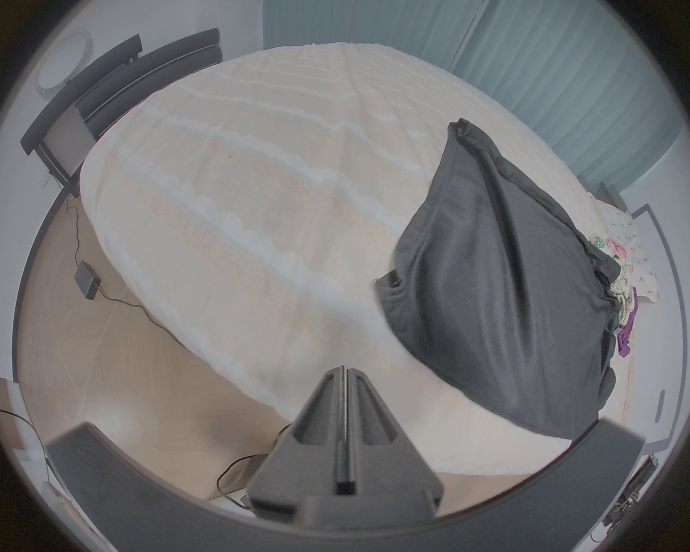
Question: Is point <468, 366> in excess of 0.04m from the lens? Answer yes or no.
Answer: Yes.

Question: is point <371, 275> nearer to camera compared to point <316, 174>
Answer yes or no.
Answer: Yes.

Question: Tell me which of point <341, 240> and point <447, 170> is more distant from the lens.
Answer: Point <447, 170> is farther.

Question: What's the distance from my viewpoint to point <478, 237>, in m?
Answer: I'd say 0.141m.

